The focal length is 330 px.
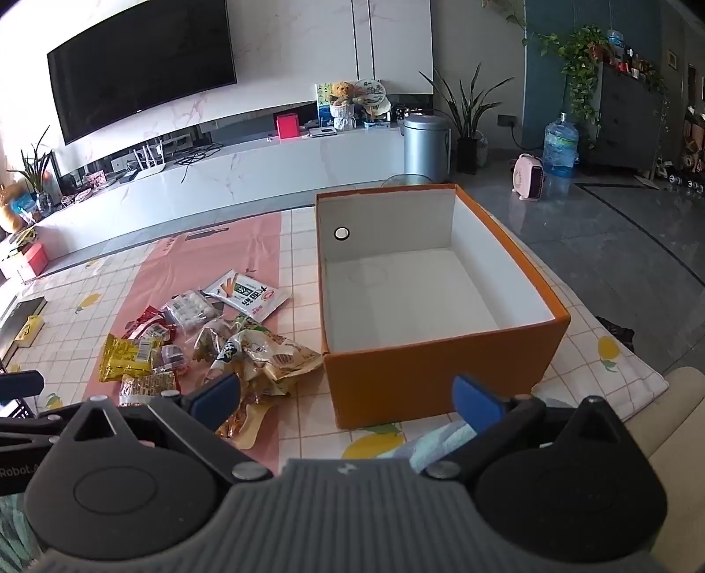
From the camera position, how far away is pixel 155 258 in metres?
0.581

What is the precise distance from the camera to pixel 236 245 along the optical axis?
58.0 centimetres

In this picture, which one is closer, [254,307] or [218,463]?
[218,463]

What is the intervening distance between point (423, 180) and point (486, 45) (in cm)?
115.2

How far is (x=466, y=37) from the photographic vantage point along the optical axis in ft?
5.036

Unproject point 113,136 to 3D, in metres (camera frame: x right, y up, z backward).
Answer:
(-1.455, 0.990, -1.477)

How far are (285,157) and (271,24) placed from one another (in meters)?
0.820

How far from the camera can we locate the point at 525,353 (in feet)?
0.838

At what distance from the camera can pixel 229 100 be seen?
1.573 metres

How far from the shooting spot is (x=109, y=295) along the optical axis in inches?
19.78

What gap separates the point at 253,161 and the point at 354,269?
141.8 centimetres

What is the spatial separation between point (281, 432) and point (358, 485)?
11.04 inches

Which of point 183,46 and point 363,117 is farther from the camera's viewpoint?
point 363,117

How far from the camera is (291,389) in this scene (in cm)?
34.3

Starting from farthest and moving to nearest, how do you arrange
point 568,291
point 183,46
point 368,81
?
point 368,81 → point 183,46 → point 568,291

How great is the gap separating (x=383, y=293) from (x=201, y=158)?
1.628 m

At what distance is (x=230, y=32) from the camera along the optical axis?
130.1 centimetres

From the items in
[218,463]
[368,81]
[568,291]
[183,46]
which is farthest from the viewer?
[368,81]

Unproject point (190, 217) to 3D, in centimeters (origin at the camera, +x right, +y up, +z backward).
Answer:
(-89.9, 44.9, -169.1)

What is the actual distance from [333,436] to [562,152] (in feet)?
8.009

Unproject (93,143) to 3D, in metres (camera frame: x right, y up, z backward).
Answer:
(-1.616, 0.967, -1.454)

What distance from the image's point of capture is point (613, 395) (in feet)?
0.928

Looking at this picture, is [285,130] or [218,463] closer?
[218,463]
